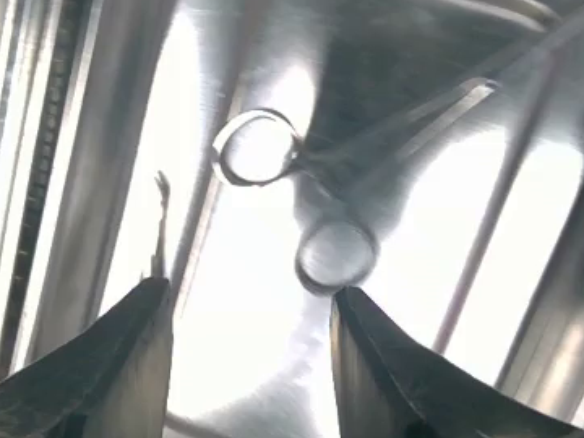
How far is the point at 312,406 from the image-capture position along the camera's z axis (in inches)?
9.84

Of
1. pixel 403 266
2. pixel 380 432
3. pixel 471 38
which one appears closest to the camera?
pixel 380 432

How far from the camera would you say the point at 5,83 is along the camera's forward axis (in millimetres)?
230

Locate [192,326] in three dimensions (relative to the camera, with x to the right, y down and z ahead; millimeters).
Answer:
(-35, 38, 248)

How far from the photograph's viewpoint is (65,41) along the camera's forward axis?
224mm

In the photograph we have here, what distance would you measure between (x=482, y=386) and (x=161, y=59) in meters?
0.167

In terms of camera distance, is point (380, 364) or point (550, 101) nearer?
point (380, 364)

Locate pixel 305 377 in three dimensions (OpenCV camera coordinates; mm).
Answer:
(5, 55, 247)

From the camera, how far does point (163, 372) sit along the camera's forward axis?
0.134 m

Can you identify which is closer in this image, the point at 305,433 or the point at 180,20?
the point at 180,20

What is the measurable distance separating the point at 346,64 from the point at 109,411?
0.156 m

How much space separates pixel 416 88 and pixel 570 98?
0.045m

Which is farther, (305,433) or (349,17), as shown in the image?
(305,433)

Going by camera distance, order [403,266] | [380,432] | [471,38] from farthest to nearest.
[403,266]
[471,38]
[380,432]

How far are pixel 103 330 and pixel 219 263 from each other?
0.422ft

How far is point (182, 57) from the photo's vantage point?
0.224 metres

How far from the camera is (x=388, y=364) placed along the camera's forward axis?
9.8 centimetres

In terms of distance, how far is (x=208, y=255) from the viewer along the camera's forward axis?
240 mm

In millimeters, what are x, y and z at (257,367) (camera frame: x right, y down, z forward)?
(-13, 53, 249)

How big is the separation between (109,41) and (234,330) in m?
0.106

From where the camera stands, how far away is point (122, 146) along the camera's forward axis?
9.18 inches

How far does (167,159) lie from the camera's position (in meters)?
0.233

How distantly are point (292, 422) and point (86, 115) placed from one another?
0.129m
